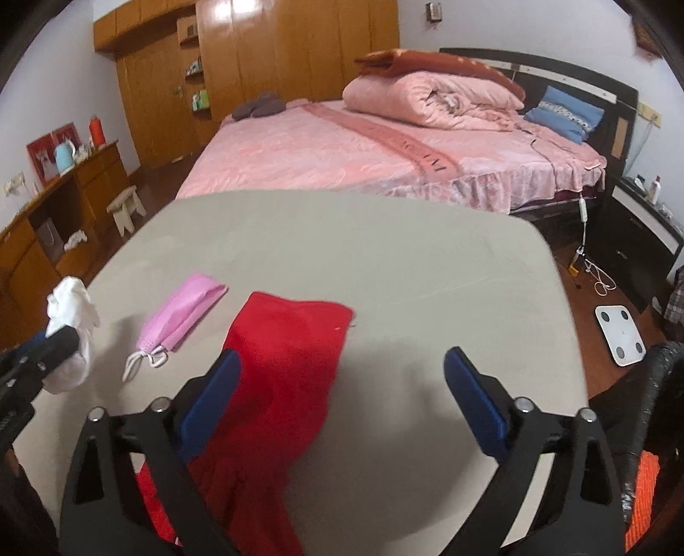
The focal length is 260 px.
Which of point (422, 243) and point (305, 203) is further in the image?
point (305, 203)

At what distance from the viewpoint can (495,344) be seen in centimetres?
15.8

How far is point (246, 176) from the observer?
21.88 inches

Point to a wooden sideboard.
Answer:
(51, 223)

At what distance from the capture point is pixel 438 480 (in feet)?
0.333

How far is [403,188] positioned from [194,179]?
0.548 m

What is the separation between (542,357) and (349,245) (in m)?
0.192

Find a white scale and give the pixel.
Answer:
(620,336)

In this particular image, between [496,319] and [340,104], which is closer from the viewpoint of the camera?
[496,319]

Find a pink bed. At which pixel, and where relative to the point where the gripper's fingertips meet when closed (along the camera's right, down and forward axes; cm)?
(364, 150), offset (5.2, -38.1, 50.4)

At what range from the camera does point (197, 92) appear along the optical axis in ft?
6.817

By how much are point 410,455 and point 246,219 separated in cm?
28.9

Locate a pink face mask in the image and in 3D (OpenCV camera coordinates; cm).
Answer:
(184,314), at (-12.3, 2.7, 17.4)

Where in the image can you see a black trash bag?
[667,411]

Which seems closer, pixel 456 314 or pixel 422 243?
pixel 456 314

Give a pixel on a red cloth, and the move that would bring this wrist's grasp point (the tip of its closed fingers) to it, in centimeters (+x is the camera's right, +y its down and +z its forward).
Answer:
[274, 385], offset (-4.2, 2.5, 1.1)

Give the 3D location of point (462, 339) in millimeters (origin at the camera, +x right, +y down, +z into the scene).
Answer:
(81, 41, 164)

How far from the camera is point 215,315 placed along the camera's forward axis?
0.192 meters

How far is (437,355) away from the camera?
15.7 centimetres

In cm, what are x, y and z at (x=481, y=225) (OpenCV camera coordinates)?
(15.1, -6.0, 25.5)

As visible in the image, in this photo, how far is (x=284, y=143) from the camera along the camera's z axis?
739mm

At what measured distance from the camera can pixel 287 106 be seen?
1.466 meters

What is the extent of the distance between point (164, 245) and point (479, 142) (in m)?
0.920
